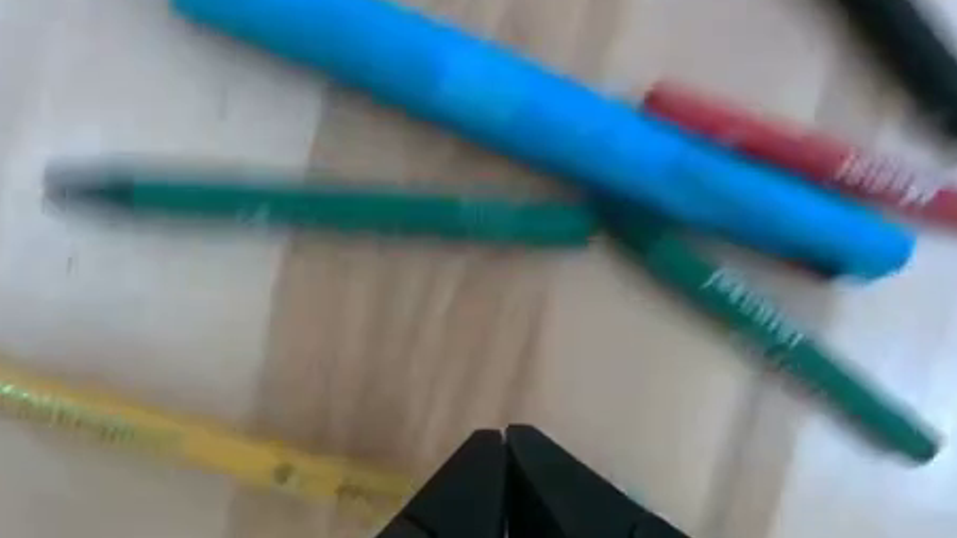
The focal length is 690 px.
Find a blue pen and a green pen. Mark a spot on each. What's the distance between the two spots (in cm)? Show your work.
Blue pen: pixel (462, 81), depth ≈ 11.0 cm
Green pen: pixel (717, 290), depth ≈ 12.7 cm
Gap in the image plane ≈ 5.7 cm
Depth gap = 12.7 - 11.0 = 1.7 cm
Total distance = √(gap in the image plane² + depth gap²) = √(5.7² + 1.7²) = 5.9 cm
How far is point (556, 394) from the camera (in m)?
0.127
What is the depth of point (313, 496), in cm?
11.9
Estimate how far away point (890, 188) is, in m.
0.136
